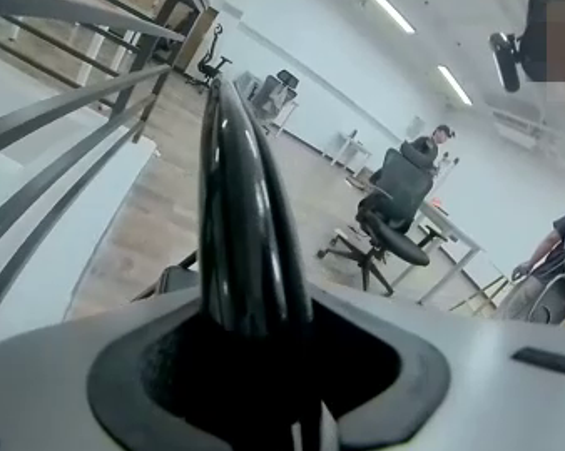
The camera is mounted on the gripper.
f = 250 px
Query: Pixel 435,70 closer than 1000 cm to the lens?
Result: yes
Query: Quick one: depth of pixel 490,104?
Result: 448.6 cm
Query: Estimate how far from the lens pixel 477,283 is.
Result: 455.5 cm
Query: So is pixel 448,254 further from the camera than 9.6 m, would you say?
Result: no
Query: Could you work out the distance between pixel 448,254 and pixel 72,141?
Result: 639.2 cm
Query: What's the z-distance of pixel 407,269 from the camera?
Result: 208.6 cm
